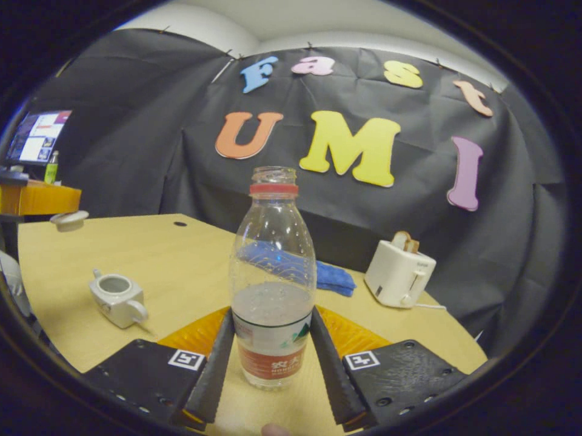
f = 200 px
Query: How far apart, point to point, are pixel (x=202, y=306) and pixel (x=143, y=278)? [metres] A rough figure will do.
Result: 0.14 m
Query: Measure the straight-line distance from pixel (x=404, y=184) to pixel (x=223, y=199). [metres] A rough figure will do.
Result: 0.70 m
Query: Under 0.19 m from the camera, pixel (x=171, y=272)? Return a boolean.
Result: false
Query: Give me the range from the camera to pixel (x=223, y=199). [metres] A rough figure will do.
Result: 0.78 m
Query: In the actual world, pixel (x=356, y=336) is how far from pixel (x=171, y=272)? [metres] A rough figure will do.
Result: 0.39 m
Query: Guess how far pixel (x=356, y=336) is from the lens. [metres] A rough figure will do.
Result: 0.09 m
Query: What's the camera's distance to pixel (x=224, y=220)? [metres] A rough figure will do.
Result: 0.79 m
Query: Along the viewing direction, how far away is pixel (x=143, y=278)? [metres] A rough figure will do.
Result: 0.28 m
